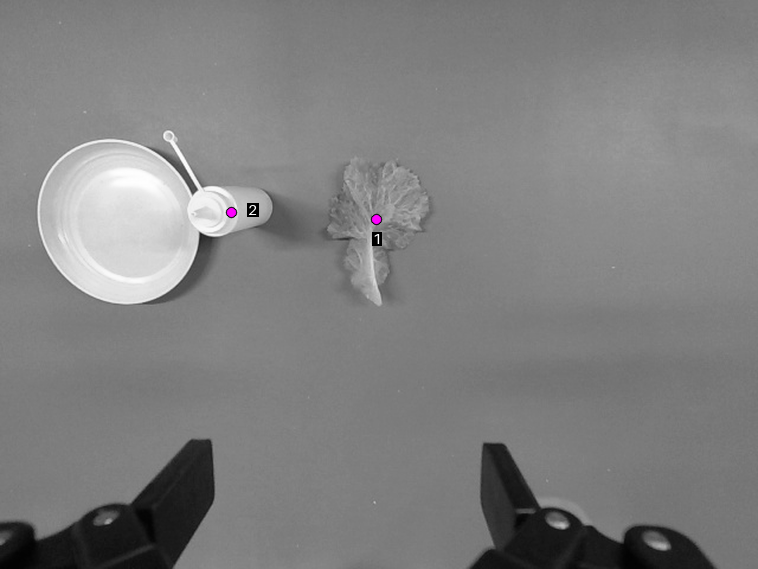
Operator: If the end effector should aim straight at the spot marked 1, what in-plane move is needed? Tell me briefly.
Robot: 0.9 centimetres to the right and 9.5 centimetres up should do it.
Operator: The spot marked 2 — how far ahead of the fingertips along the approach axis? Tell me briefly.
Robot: About 28.1 centimetres.
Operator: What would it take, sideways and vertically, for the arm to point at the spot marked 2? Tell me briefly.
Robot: I'd say 12.8 centimetres to the left and 9.7 centimetres up.
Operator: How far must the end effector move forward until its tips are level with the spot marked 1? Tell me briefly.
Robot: 40.2 centimetres.
